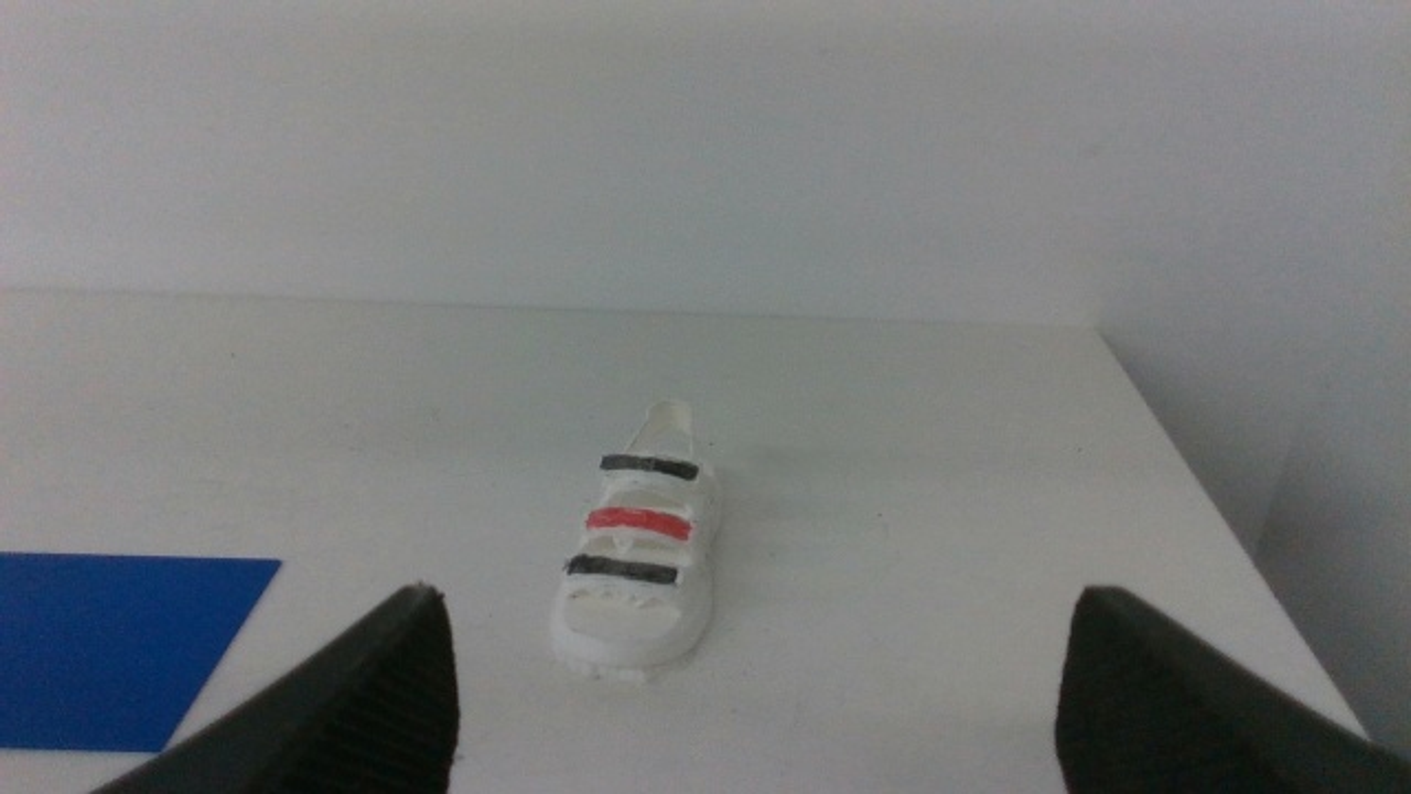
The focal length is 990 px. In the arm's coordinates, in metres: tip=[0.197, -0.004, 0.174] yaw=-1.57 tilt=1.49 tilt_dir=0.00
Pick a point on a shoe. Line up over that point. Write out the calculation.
Shoe: pixel (636, 541)
Spot straight below the gripper: below the image
Offset right in the image ≈ -0.031 m
Offset up in the image ≈ 0.222 m
Image right, in the arm's axes = (cos(yaw), sin(yaw)) = (cos(-1.57), sin(-1.57)) = (0.001, -1.000)
Image up, in the arm's axes = (-sin(yaw), cos(yaw)) = (1.000, 0.001)
Move = offset right · image right + offset up · image up = -0.031 · (0.001, -1.000) + 0.222 · (1.000, 0.001) = (0.222, 0.031) m
New position = tip + move = (0.197, -0.004) + (0.222, 0.031) = (0.419, 0.027) m
Distance to move = √(0.222² + 0.031²) = 0.224 m
Already lined up (within 0.02 m)? 0.224 ≥ 0.02, so no
